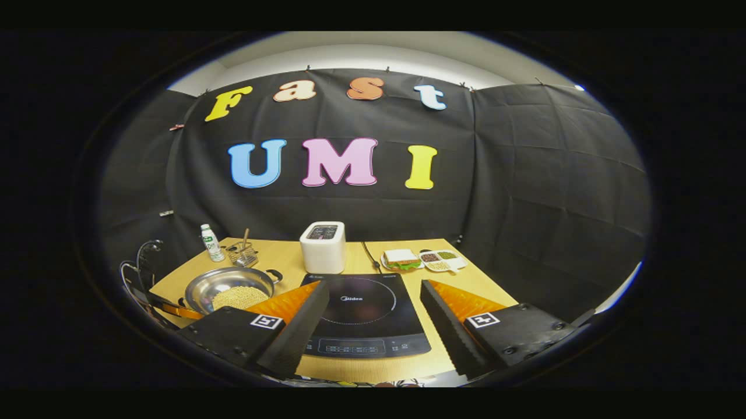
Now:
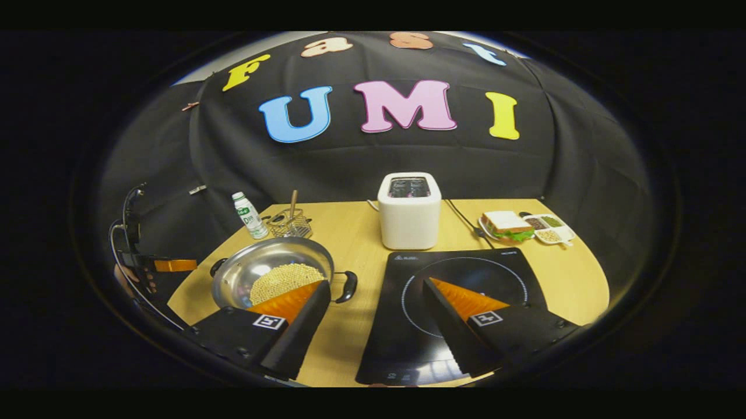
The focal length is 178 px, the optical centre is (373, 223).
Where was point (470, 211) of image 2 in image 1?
[378, 250]
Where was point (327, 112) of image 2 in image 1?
[279, 164]
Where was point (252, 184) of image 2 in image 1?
[213, 217]
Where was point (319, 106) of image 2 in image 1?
[274, 158]
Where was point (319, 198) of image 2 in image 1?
[264, 236]
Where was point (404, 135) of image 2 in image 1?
[334, 189]
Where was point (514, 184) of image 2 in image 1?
[432, 225]
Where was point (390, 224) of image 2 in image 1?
[308, 257]
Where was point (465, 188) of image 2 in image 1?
[381, 232]
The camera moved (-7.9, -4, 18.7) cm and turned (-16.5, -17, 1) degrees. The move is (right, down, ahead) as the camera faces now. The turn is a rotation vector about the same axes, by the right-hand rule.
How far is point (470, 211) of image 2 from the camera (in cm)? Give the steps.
Same point in image 1: (378, 250)
Lens distortion: too large to triangulate
Estimated depth ≈ 50.4 cm
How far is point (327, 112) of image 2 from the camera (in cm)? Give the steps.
Same point in image 1: (279, 164)
Lens distortion: too large to triangulate
Estimated depth ≈ 55.2 cm
